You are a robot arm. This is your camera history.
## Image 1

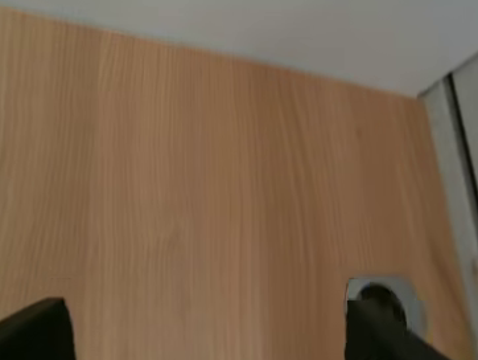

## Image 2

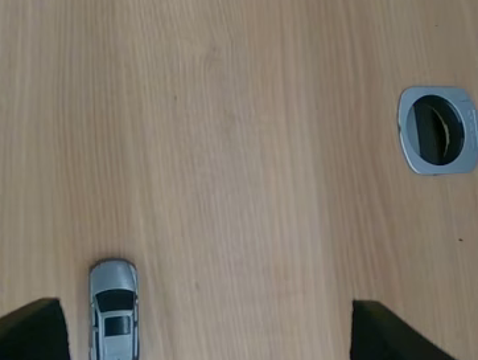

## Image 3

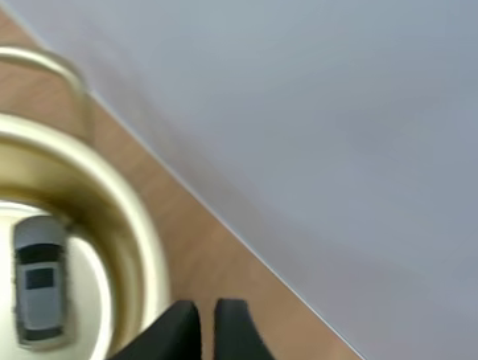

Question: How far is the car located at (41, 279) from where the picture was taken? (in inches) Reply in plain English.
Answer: Seen from the camera, the car located at (41, 279) lies at a depth of 10.0 inches.

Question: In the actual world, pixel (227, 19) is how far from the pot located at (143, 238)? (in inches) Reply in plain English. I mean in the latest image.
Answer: The distance of pixel (227, 19) from the pot located at (143, 238) is about 3.9 inches.

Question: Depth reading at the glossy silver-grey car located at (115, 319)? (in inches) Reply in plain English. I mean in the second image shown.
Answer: The distance from the camera to the glossy silver-grey car located at (115, 319) is 11.1 inches.

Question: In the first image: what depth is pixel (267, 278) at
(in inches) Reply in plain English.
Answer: Looking through the camera, pixel (267, 278) is about 15.5 inches away.

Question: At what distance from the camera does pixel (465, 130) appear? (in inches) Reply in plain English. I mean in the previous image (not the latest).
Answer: The distance between the lens and pixel (465, 130) is 15.8 inches.

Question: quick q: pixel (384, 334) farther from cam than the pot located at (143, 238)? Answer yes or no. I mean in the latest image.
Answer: yes

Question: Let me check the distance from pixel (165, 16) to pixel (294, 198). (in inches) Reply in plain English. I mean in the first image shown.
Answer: Pixel (165, 16) and pixel (294, 198) sit about 7.0 inches from each other.

